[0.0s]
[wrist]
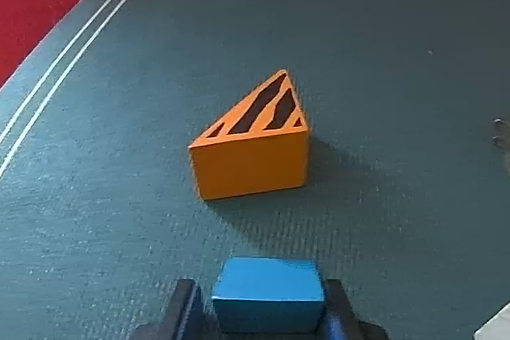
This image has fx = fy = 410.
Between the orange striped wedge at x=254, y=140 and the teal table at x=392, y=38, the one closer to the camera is the orange striped wedge.
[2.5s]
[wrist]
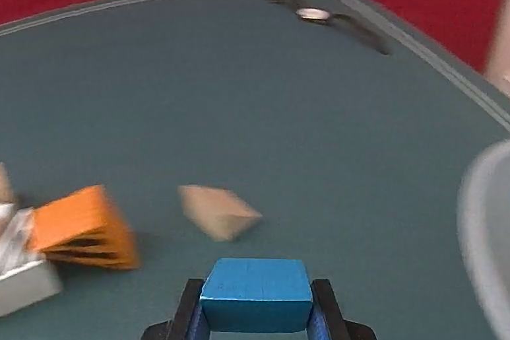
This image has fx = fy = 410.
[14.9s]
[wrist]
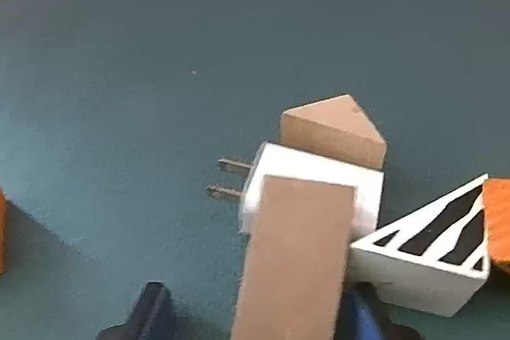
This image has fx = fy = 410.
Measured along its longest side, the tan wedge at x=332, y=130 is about 0.036 meters.
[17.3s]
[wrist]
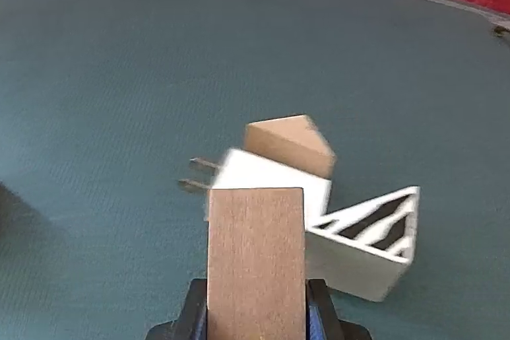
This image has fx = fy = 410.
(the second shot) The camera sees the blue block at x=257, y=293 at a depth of 0.104 meters.
